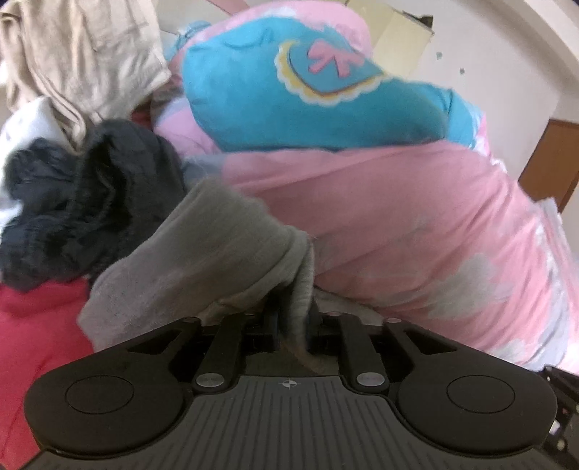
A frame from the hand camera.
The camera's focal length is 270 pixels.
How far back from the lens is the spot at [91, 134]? 144 millimetres.
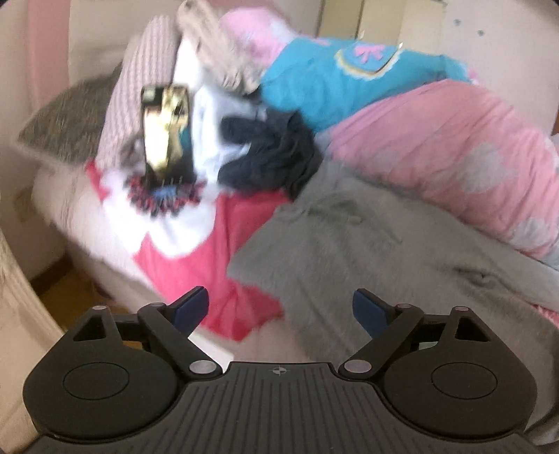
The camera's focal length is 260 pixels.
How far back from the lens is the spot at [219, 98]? 371 millimetres.
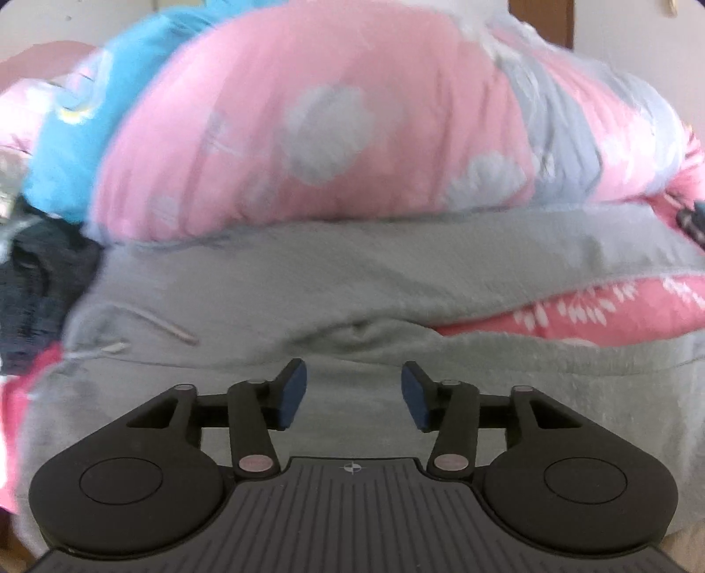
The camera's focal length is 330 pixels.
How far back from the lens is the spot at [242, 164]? 300 millimetres.
